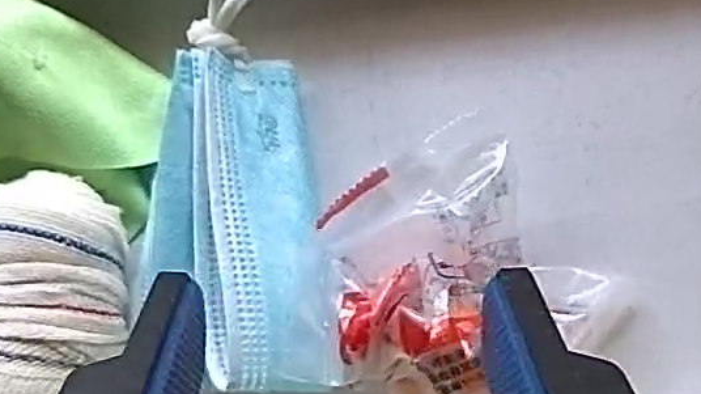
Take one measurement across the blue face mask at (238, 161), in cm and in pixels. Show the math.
True size ~ 3.8 cm
Opposite edges: (156, 170), (308, 154)
Size in pixels = sqrt((308 - 156)**2 + (170 - 154)**2) = 153 px
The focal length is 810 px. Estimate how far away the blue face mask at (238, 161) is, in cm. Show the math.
Depth = focal length * true size / size in pixels = 810 * 3.8 / 153 = 20.1 cm
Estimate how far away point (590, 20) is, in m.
0.206
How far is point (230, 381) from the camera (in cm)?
16.7
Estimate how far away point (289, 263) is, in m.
0.182
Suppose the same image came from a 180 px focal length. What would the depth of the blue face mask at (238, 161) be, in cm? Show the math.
Depth = focal length * true size / size in pixels = 180 * 3.8 / 153 = 4.5 cm
